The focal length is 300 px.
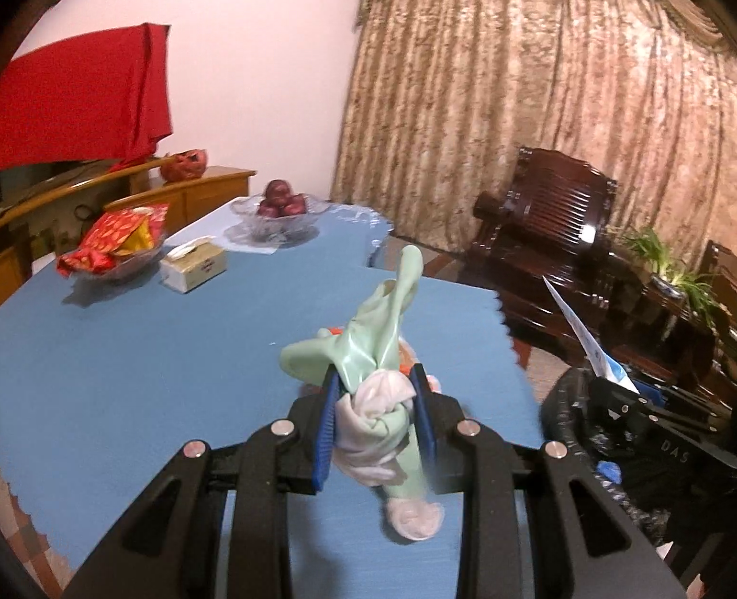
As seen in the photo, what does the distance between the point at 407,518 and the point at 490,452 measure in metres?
0.190

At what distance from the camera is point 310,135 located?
6.965ft

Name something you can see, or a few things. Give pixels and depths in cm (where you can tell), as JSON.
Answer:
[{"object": "blue table", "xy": [134, 352], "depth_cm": 33.2}, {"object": "pale green glove", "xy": [373, 333]}]

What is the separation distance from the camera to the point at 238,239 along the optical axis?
72.3 cm

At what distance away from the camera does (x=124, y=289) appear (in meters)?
0.455

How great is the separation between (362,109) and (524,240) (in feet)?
5.709

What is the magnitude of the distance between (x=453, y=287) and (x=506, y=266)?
2.785 feet

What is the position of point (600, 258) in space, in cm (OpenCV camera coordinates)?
(112.4, -20.4, 109.2)

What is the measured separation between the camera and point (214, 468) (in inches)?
2.47

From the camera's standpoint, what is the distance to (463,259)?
2.205 m

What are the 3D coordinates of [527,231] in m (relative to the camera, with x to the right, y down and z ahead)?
(1.000, -0.433, 1.637)

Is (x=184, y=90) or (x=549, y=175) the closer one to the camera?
(x=184, y=90)

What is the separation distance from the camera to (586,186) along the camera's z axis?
139.3cm

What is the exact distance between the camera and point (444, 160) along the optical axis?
2.047 meters

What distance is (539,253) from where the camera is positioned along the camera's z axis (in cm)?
156.0

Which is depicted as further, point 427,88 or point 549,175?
point 427,88

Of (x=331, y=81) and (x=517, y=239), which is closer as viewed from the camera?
(x=517, y=239)

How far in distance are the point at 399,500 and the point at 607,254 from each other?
1357 mm
